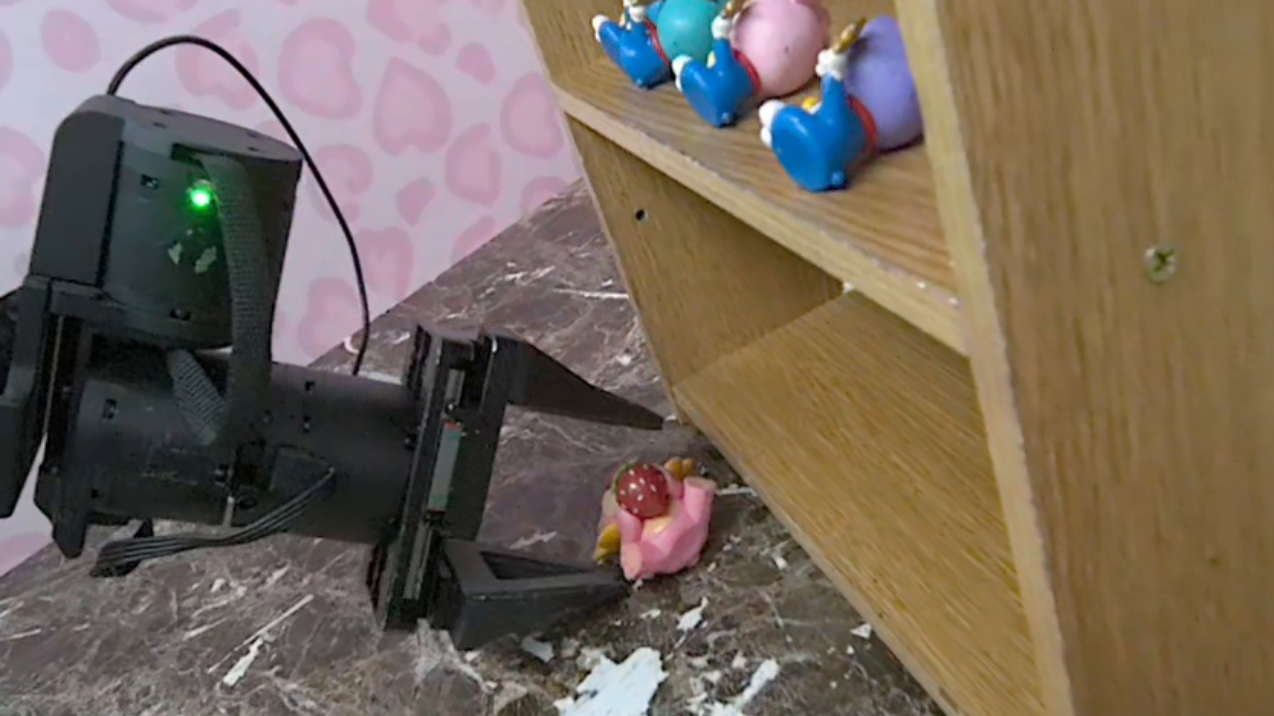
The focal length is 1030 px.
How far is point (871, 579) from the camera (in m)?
0.359
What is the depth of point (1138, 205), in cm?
17.7
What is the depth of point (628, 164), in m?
0.469
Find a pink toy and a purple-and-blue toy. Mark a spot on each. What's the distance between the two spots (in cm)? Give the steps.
Pink toy: pixel (773, 37), depth ≈ 30.0 cm
Purple-and-blue toy: pixel (856, 113), depth ≈ 23.6 cm
Offset across the image ≈ 3.9 cm
Depth offset = 30.0 - 23.6 = 6.4 cm
Total distance = √(offset across the image² + depth offset²) = √(3.9² + 6.4²) = 7.5 cm
